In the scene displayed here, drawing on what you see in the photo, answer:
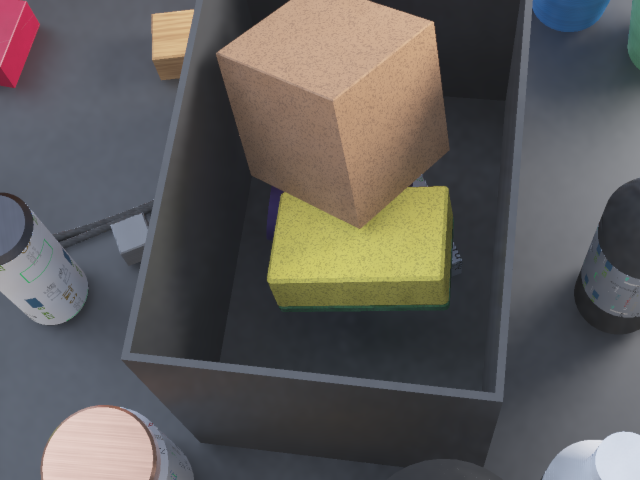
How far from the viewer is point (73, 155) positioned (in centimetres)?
86.5

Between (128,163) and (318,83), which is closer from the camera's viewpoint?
(318,83)

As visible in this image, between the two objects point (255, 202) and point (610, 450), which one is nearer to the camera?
point (610, 450)

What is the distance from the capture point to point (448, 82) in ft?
2.726

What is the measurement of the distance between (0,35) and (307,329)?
13.92 inches

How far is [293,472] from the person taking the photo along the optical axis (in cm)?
75.3

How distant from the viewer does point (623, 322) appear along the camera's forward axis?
0.743m

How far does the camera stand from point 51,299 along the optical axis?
76.4 centimetres

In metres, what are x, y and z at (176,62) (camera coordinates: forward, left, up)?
(0.859, 0.116, 0.143)

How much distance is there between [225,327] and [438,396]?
282 mm

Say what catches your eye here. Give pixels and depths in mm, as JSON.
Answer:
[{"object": "block", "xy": [131, 237], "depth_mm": 803}, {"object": "sponge", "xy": [364, 257], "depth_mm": 646}]

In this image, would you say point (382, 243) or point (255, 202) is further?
point (255, 202)

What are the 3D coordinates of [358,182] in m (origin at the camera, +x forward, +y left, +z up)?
(0.631, -0.023, 0.034)

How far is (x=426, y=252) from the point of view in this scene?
0.639m

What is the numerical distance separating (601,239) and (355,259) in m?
0.156

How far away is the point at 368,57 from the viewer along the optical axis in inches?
23.98

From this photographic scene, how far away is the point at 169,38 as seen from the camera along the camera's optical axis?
85.8cm

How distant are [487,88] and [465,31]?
80 mm
